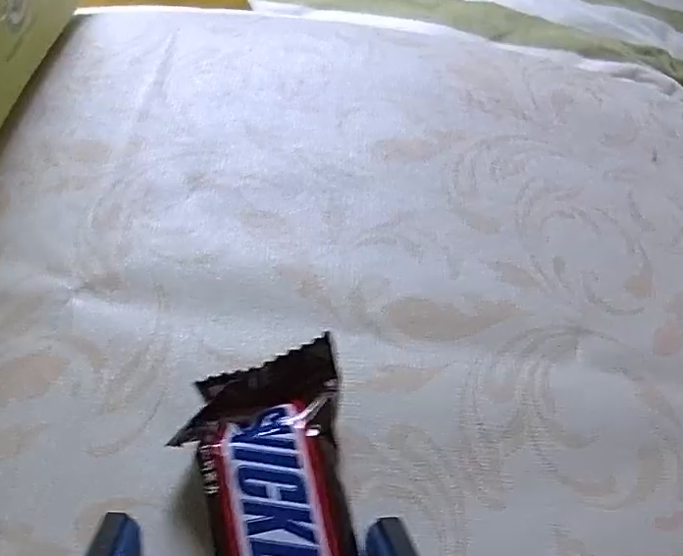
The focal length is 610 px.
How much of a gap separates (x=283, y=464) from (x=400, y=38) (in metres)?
0.206

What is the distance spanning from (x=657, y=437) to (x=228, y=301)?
13.4 centimetres

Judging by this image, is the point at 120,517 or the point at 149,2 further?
the point at 149,2

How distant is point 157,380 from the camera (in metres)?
0.149

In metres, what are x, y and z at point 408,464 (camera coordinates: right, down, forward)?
(0.018, 0.046, 0.147)

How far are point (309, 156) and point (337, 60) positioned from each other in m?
0.062

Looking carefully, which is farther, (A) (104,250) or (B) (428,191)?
(B) (428,191)

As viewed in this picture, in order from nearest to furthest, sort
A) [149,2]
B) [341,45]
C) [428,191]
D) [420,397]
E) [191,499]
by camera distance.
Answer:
[191,499], [420,397], [428,191], [341,45], [149,2]

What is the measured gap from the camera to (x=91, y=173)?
187 millimetres

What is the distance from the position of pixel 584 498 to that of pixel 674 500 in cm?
3.3

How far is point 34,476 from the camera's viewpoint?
0.424ft

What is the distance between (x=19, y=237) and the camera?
0.169 m

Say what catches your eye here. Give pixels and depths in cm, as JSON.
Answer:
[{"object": "cream patterned bedsheet", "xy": [500, 250], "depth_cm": 19.2}]

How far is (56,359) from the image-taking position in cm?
14.8

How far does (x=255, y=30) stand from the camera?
0.248m

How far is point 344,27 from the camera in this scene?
0.258 meters

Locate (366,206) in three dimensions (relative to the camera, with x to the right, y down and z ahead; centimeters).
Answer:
(0.8, -2.3, 19.3)

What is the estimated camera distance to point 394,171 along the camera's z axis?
20.5 centimetres
